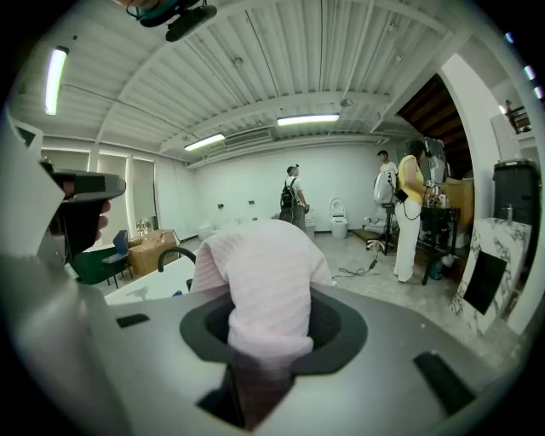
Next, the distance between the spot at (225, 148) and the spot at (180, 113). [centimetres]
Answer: 181 centimetres.
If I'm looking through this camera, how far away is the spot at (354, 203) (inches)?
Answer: 136 inches.
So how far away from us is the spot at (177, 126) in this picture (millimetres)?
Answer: 2114 millimetres.
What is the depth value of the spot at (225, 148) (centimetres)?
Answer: 358 centimetres.
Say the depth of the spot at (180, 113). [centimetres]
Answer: 180 centimetres.
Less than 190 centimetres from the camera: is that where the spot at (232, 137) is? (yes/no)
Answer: No.
